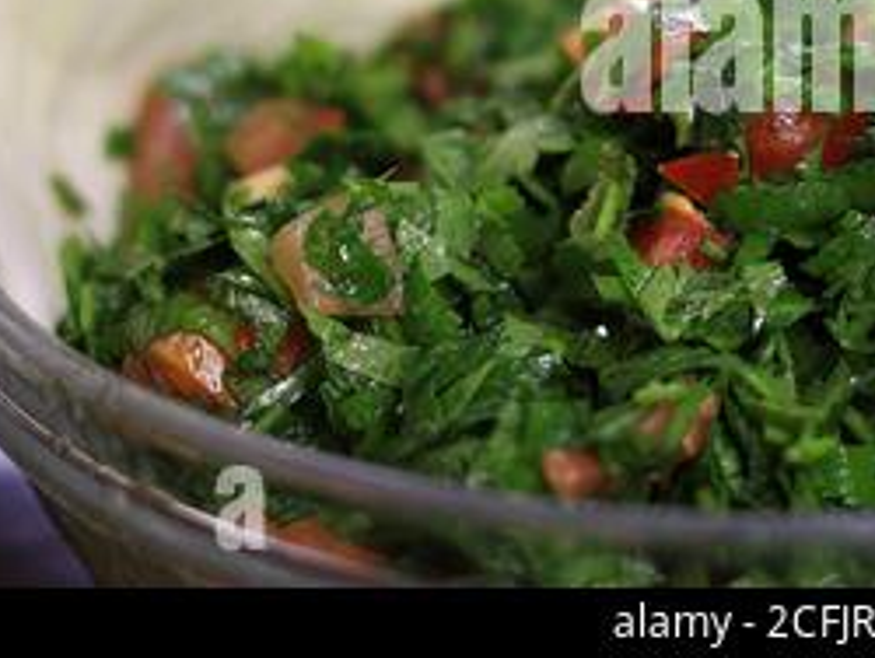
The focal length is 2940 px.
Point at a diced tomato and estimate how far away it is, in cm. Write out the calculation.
Location: (316, 281)
Edge pixels: (271, 253), (400, 288)
Size in the image = √((400 − 271)² + (288 − 253)²) = 134 px
Actual size ≈ 1.5 cm
Depth = focal length × actual size / size in the image = 2940 × 1.5 / 134 = 32.9 cm
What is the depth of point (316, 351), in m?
0.328
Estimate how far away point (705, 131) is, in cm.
33.0
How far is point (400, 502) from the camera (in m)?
0.287
